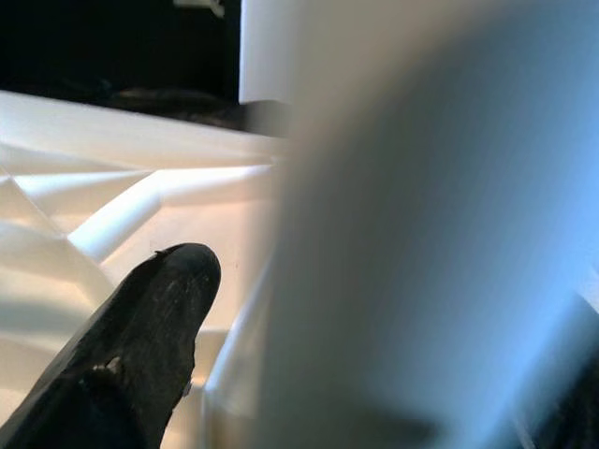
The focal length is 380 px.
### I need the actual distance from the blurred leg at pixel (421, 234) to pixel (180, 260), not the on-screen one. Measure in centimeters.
4.6 cm

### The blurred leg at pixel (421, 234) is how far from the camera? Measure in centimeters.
7.0 cm

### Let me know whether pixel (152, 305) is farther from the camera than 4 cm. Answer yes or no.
Yes

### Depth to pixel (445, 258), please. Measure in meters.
0.067 m

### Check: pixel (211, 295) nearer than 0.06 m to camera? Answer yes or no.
No

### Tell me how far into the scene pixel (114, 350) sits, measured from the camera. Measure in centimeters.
5.8 cm

